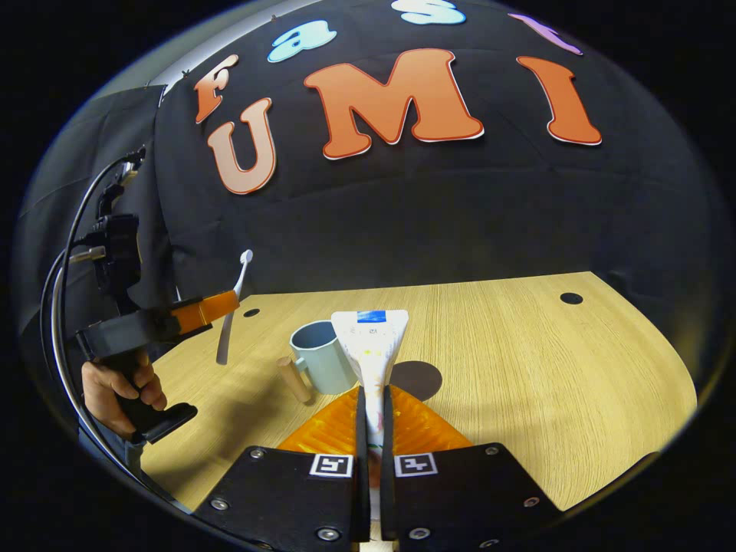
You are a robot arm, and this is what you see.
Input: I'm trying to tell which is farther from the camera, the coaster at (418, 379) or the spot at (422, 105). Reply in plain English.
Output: The spot at (422, 105) is further away.
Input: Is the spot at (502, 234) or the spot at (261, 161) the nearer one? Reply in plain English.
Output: Should be the spot at (502, 234).
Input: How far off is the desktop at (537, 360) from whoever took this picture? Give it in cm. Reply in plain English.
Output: Close to 25.3 cm.
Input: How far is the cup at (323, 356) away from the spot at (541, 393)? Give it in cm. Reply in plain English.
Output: About 26.7 cm apart.
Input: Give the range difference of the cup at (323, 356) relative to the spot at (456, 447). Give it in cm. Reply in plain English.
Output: The cup at (323, 356) sits 19.1 cm further back.
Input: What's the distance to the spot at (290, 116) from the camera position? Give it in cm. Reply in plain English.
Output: Its depth is about 44.9 cm.
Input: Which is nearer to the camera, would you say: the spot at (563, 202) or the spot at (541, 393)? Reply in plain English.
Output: The spot at (541, 393) is closer.
